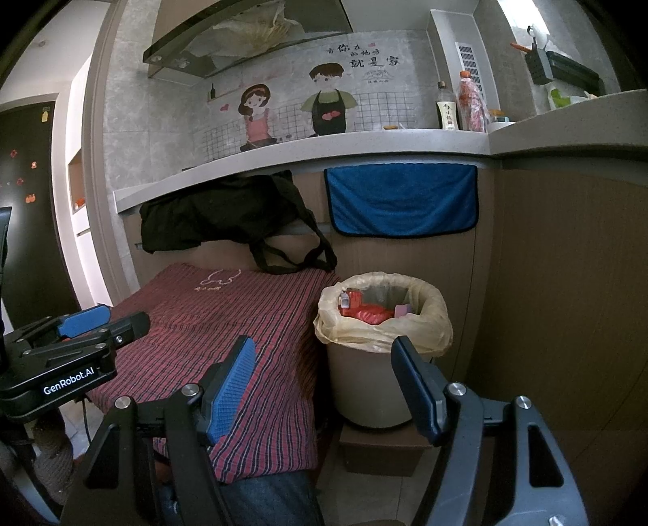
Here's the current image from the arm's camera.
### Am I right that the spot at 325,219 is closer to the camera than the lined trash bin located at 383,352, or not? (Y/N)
N

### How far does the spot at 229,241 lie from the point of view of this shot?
70.9 cm

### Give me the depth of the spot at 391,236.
56.7 cm

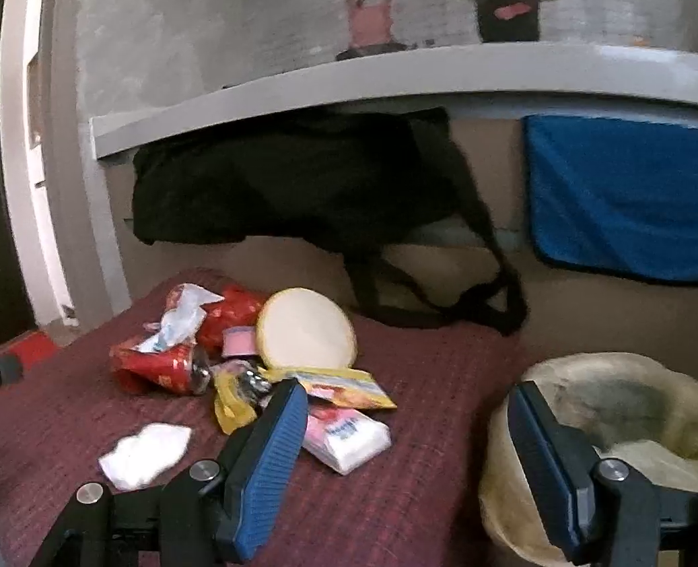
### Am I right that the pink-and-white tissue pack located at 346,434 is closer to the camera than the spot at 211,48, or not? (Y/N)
Y

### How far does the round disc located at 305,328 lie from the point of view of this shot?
42.2 cm

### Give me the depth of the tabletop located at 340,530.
25.1 cm

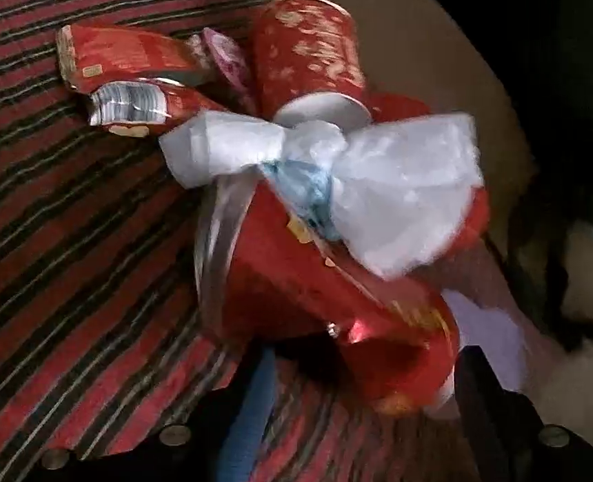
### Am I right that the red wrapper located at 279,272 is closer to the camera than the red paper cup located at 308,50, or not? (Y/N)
Y

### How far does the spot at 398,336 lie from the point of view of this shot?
13.5 cm

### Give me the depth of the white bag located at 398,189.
17.0 cm

